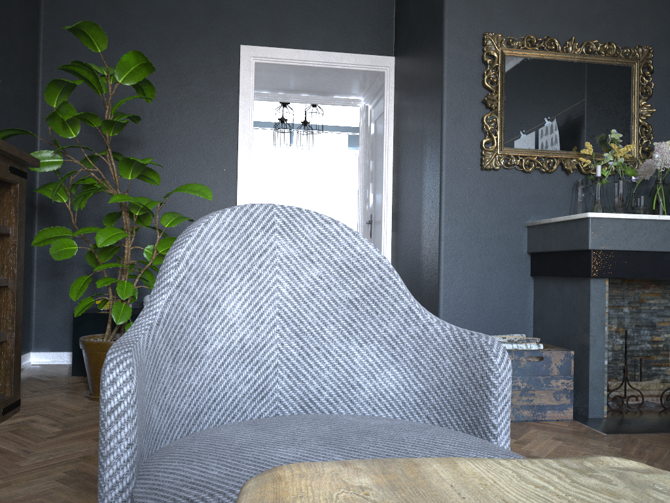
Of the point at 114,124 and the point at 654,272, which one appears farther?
the point at 114,124

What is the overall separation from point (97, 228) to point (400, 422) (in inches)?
97.8

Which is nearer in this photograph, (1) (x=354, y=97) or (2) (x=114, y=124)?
(2) (x=114, y=124)

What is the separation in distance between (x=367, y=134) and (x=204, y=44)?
1.69 metres

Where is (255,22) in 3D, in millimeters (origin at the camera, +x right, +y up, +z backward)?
(-577, 1728, -4213)

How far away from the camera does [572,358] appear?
2695mm

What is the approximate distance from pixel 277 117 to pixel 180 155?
5028 millimetres

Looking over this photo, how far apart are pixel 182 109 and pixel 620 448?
11.2ft

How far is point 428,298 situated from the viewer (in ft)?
11.1

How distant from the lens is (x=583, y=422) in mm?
2665

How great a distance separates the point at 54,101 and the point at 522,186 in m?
2.56

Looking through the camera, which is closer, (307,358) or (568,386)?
(307,358)

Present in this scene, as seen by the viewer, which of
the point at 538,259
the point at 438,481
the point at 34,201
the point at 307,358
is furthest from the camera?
the point at 34,201

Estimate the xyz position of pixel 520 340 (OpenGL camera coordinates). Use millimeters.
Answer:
(937, -404, -2931)

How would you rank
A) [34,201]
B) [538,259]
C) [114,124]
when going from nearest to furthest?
[114,124] < [538,259] < [34,201]

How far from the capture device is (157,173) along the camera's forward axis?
3.25 meters

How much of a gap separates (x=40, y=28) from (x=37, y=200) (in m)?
1.18

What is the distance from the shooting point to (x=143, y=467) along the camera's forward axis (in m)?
0.80

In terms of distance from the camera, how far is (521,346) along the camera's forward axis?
9.30ft

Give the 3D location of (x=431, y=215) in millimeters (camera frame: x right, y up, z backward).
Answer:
(563, 262, -3382)

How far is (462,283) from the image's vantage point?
324cm

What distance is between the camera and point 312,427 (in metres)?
0.98

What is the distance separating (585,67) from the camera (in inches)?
132
